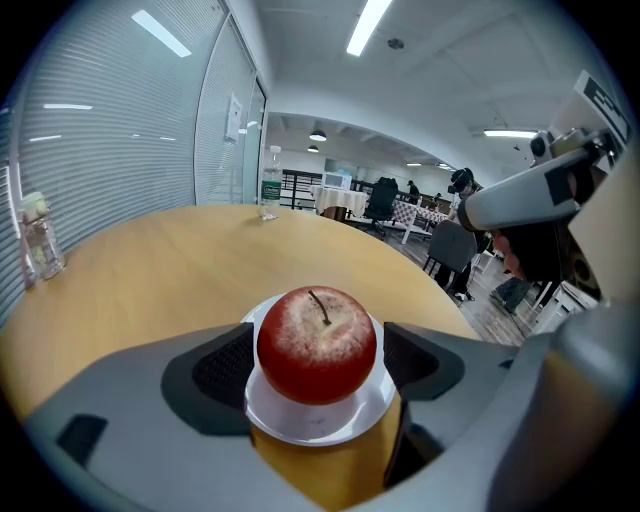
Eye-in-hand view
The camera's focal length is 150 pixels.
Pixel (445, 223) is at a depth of 109.2 centimetres.
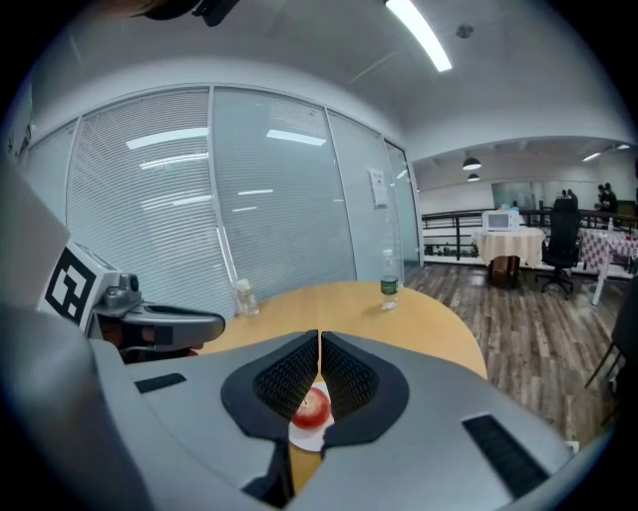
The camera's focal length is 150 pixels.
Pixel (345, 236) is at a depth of 138.7 centimetres.
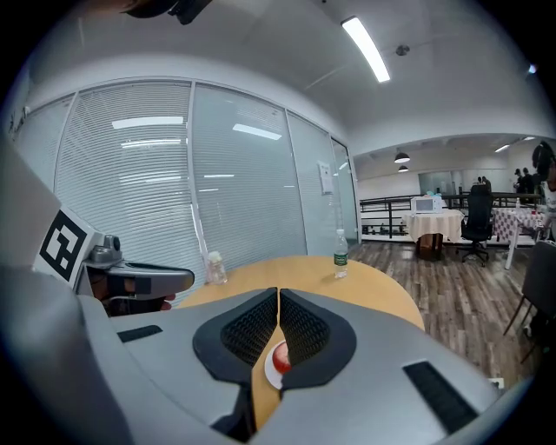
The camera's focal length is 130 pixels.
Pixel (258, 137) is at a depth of 110.2 centimetres.
